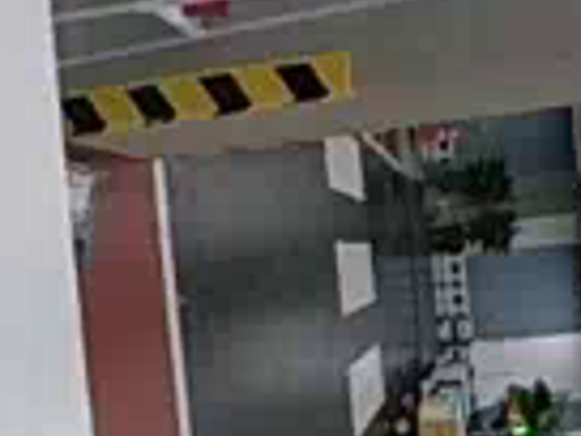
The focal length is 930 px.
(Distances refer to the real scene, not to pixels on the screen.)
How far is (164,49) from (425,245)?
28.978 feet

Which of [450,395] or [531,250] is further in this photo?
[531,250]

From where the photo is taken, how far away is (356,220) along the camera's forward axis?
8.203 m

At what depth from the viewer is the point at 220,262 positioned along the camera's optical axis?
12.735 feet

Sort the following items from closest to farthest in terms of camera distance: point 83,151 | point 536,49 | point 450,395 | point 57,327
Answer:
point 57,327, point 536,49, point 83,151, point 450,395

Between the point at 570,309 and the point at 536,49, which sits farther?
the point at 570,309

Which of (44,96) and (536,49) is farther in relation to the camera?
(536,49)

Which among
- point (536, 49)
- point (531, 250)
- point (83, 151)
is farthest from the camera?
point (531, 250)

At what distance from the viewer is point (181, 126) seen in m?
2.414

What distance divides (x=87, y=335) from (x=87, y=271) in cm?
18.0

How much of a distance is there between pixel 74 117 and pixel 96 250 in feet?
1.478

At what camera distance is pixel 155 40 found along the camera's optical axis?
2.261m

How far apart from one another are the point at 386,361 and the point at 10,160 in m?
8.811

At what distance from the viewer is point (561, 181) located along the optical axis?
413.05 inches

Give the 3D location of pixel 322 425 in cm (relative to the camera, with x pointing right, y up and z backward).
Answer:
(19.2, -127.9, -564.5)

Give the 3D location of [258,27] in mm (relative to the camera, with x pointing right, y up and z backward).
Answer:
(-79, 445, -2217)

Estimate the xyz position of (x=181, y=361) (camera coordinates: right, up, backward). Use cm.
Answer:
(-38.8, -50.9, -324.4)

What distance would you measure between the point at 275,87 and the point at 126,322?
0.953m

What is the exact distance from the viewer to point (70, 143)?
8.107 ft

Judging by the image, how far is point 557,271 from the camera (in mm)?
10440

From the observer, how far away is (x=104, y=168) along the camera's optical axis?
277.9 centimetres

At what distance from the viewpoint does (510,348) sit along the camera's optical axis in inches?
414.19

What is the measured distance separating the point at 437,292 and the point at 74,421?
10324 millimetres
